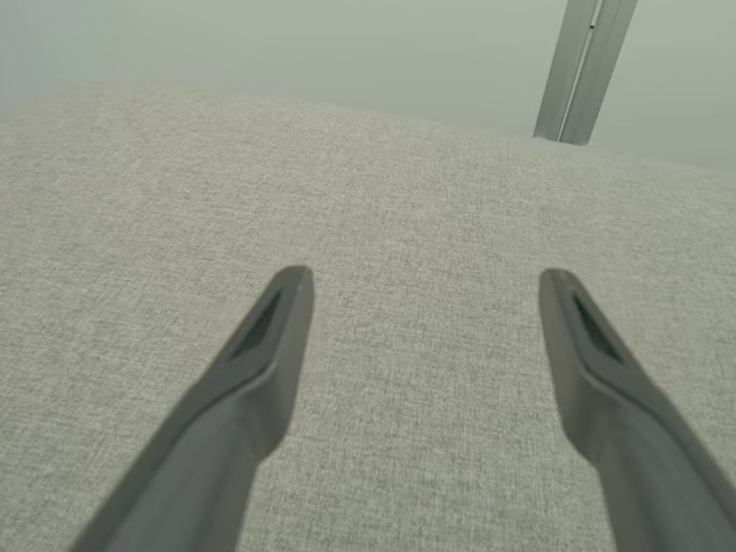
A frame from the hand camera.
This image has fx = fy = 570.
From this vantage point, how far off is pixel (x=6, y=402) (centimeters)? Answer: About 20.6 cm
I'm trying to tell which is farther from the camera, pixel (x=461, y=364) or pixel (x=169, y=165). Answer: Pixel (x=169, y=165)
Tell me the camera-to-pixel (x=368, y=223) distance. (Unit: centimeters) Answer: About 29.4 cm
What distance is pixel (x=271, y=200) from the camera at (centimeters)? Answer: About 30.6 cm
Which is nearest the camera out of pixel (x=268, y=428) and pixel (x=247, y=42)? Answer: Pixel (x=268, y=428)
